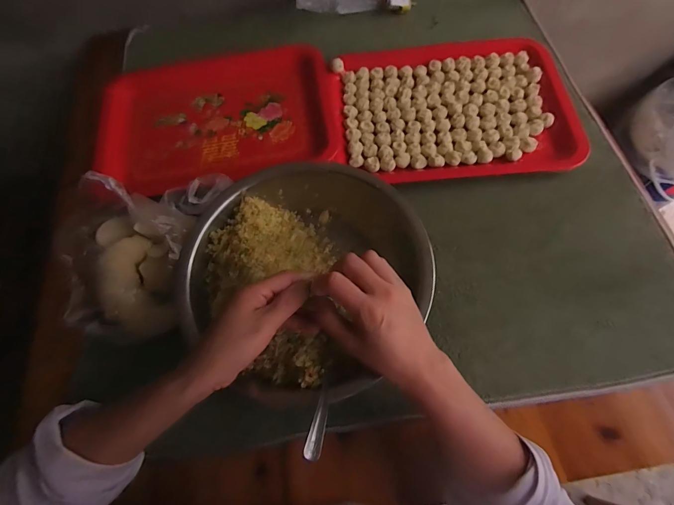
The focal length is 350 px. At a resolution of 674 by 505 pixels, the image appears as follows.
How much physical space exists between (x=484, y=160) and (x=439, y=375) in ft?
1.096

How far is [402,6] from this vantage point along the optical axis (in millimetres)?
657

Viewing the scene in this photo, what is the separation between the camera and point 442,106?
1.828ft

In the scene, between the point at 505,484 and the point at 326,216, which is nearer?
the point at 505,484

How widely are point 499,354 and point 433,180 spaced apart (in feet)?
0.820

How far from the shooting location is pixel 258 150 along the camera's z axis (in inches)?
21.82

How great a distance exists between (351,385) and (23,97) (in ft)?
3.130

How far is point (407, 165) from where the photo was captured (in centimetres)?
52.3

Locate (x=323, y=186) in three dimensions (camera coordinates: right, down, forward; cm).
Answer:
(-1.9, -8.8, 47.2)

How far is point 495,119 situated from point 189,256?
18.82 inches

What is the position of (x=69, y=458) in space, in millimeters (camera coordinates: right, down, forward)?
(-212, 163, 281)

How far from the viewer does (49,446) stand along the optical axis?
0.919ft

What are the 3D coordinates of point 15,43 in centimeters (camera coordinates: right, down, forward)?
(-64.6, -41.9, 71.2)

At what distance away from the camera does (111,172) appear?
0.534m

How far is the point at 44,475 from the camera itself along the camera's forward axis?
27.3 cm

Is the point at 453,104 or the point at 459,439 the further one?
the point at 453,104

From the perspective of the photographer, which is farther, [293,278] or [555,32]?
[555,32]

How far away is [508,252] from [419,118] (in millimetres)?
246

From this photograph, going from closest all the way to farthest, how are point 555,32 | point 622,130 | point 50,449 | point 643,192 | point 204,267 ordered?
1. point 50,449
2. point 204,267
3. point 643,192
4. point 555,32
5. point 622,130

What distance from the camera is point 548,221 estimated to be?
48.0 centimetres

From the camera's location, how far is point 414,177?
0.512 metres

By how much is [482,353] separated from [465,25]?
587 millimetres

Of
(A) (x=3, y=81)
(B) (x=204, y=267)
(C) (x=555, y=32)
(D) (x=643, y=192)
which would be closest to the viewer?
(B) (x=204, y=267)
